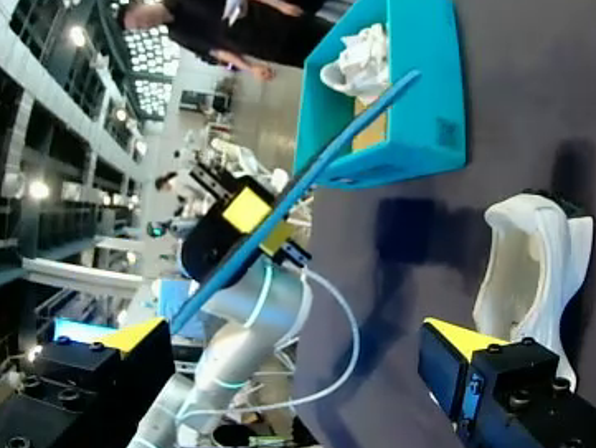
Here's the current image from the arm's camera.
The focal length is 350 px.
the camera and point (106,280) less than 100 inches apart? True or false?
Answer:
False.
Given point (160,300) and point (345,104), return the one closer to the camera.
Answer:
The closer one is point (345,104).
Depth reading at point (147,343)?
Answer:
Roughly 3.9 inches from the viewpoint.
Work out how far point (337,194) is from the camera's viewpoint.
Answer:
33.8 inches from the camera.
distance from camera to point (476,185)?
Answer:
Point (476,185) sits about 17.1 inches away.
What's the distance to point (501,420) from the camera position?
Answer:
About 2.3 inches.
